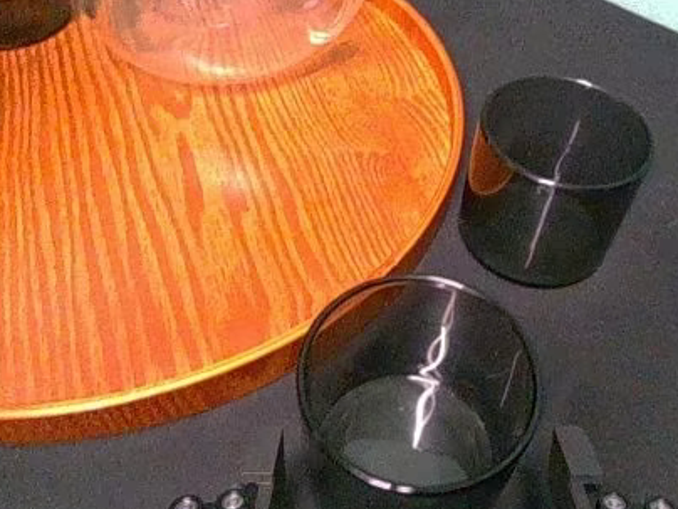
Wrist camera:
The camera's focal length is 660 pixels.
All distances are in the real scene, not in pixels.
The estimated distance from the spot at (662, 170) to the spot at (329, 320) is 21 cm.
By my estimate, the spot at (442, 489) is 15 cm from the camera.
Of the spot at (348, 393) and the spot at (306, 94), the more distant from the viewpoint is the spot at (306, 94).
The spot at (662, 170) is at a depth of 31 cm.
